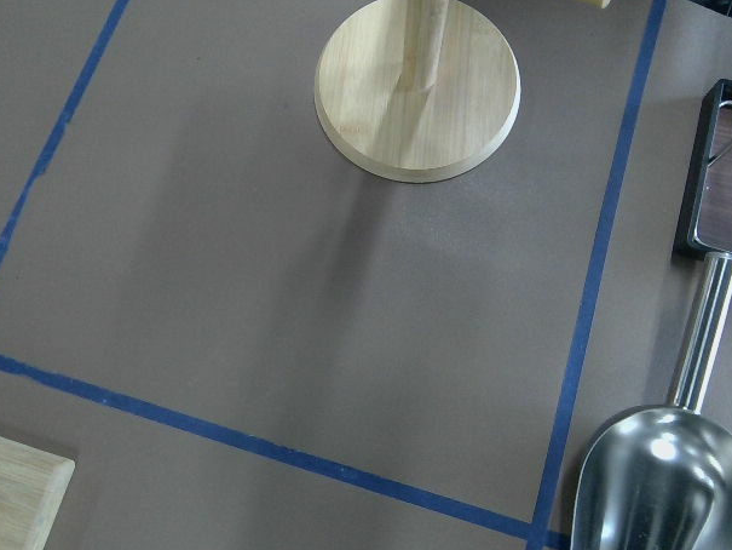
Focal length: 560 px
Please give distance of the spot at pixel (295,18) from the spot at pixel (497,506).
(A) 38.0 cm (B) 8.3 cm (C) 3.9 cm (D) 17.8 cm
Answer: A
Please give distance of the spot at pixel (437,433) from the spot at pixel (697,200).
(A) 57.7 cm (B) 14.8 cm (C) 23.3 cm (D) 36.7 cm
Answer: C
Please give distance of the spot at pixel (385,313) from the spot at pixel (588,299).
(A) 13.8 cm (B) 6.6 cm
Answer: A
